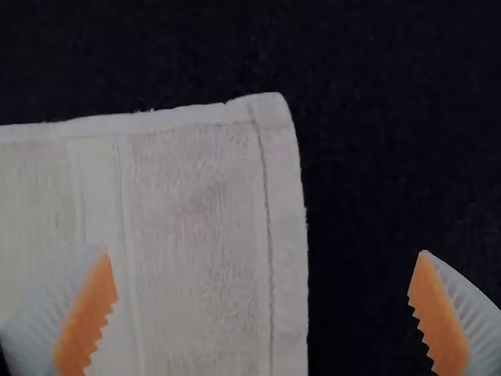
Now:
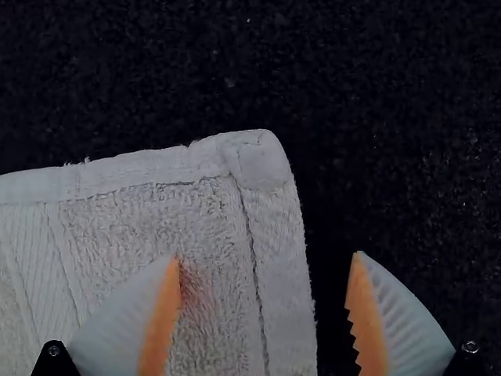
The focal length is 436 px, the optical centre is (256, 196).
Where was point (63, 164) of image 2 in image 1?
[134, 112]
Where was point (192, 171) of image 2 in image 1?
[227, 117]
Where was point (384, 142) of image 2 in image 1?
[354, 108]
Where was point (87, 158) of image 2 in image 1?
[152, 108]
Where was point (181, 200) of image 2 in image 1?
[217, 136]
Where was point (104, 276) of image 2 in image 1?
[151, 189]
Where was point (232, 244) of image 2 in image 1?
[250, 165]
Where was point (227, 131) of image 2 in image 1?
[252, 93]
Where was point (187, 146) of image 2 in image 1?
[224, 102]
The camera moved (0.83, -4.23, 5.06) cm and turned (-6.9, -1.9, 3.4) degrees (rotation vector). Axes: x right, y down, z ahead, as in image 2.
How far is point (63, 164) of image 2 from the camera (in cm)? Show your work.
Match in image 1: (134, 112)
Lens distortion: too large to triangulate
Estimated depth ≈ 11.1 cm
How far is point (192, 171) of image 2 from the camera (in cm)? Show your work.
Match in image 1: (227, 117)
Lens distortion: small
Without the rotation = (227, 117) rotated by (6.9, 1.9, -3.4) degrees = (235, 63)
Disparity in y = 63 - 171 = -108 px
Pixels from centre = 63 - 196 = -133 px
Depth = (focal length * move down - pixels from centre * move ahead) / disparity = (436 * (-4.23) - (-133) * 5.06) / (-108) = (-1844.28 - (-672.98)) / (-108) = -1171.3 / (-108) = 10.8 cm
